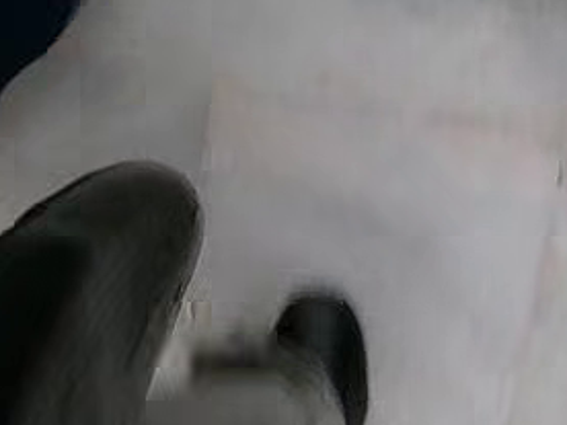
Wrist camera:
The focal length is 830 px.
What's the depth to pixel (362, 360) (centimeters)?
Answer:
63.5 centimeters.
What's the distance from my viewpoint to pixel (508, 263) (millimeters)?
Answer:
627 millimeters.
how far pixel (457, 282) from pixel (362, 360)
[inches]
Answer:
3.7 inches.
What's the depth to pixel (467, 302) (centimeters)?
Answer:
63.4 centimeters.
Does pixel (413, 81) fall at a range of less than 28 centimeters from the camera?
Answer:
No.
